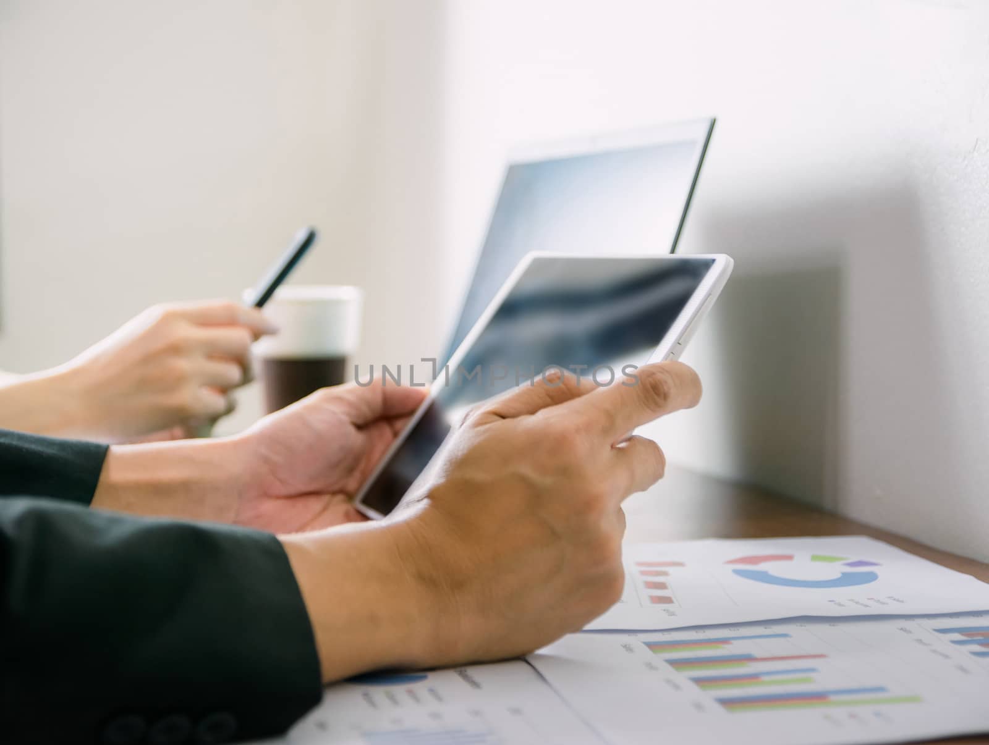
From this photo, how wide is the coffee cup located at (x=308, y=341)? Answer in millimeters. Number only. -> 73
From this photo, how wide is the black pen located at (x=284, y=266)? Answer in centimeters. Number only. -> 1.2
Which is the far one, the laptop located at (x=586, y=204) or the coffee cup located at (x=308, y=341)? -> coffee cup
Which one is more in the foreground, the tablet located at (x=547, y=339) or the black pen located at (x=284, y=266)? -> tablet
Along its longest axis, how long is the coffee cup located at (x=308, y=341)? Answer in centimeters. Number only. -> 10.9
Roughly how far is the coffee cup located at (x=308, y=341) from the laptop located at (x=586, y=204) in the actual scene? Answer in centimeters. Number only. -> 30.0
